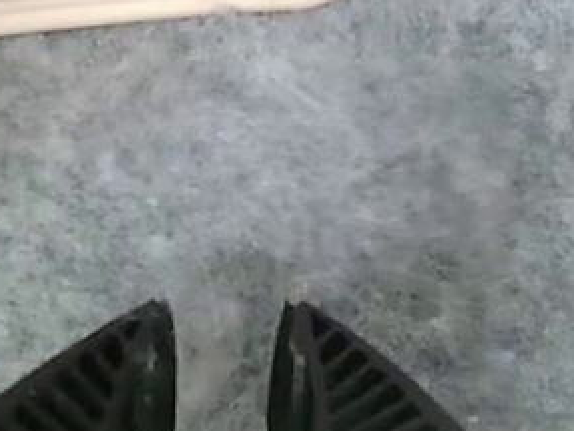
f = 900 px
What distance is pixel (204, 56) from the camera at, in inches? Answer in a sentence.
From where the picture was taken, pixel (204, 56) is about 6.5 inches away.
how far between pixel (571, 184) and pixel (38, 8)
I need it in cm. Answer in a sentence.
The direct distance between pixel (571, 184) and pixel (38, 8) works out to 10.5 centimetres.
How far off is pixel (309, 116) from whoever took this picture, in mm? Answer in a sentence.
The camera is separated from pixel (309, 116) by 167 millimetres.
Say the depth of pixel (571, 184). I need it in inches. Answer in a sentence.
Pixel (571, 184) sits 7.0 inches from the camera.
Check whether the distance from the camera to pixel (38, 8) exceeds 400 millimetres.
No.
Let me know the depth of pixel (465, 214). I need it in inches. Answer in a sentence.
Looking through the camera, pixel (465, 214) is about 6.7 inches away.
